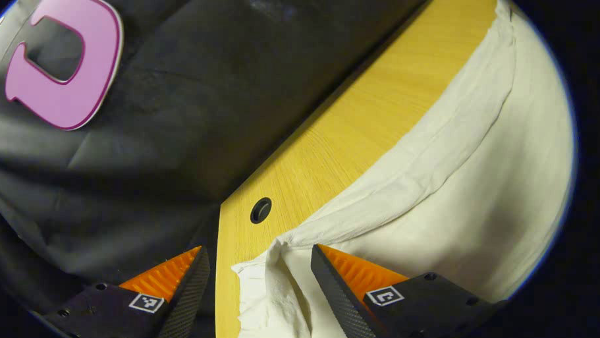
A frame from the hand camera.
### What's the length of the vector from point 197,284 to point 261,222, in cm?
My estimate is 22.6 centimetres.

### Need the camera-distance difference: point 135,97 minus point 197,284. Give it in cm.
That's about 12.1 centimetres.

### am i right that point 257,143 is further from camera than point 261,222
Yes.

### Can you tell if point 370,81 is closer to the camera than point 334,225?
No.

